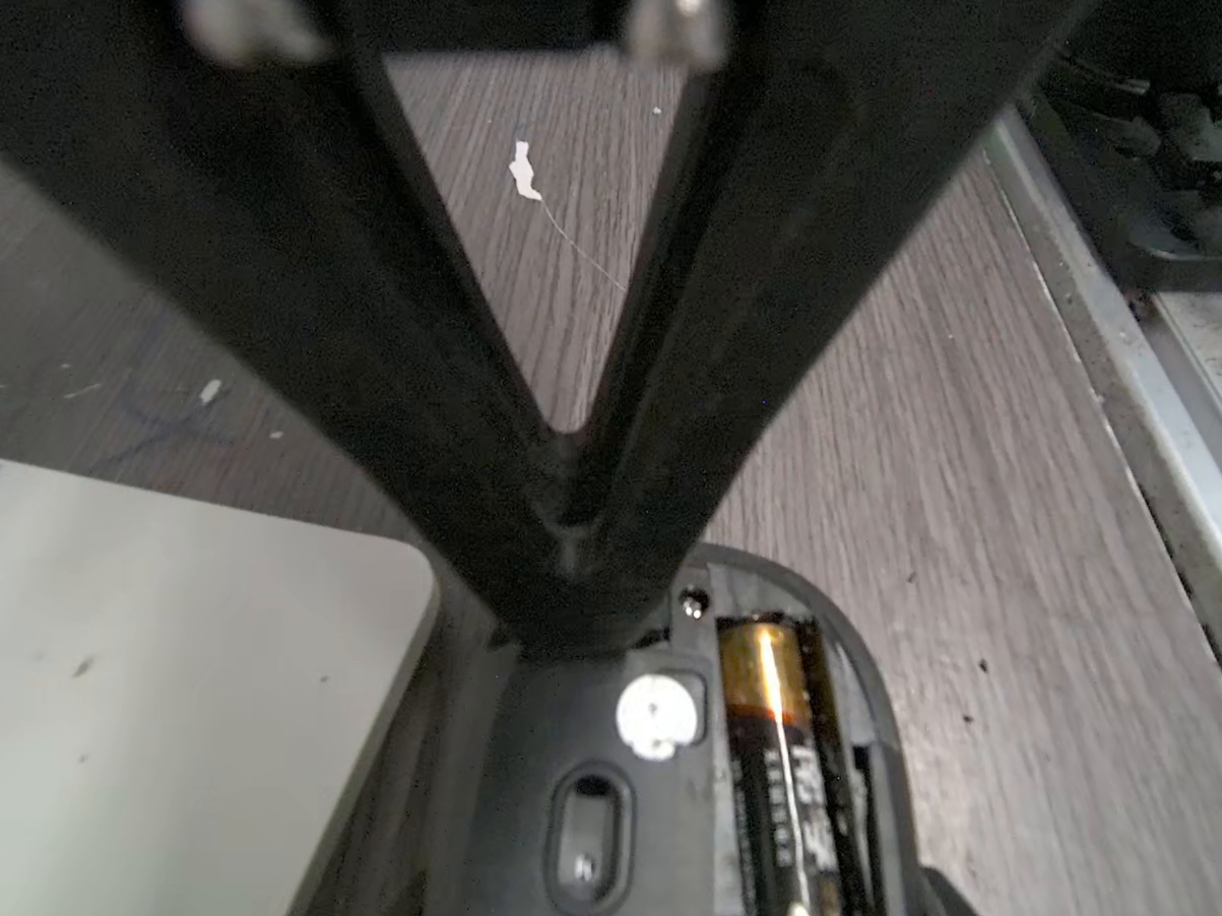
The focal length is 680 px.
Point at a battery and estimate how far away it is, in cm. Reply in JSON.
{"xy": [794, 887], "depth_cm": 7.4}
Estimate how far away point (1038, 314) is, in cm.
18.2
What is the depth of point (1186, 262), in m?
0.178
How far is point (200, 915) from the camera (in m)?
0.093
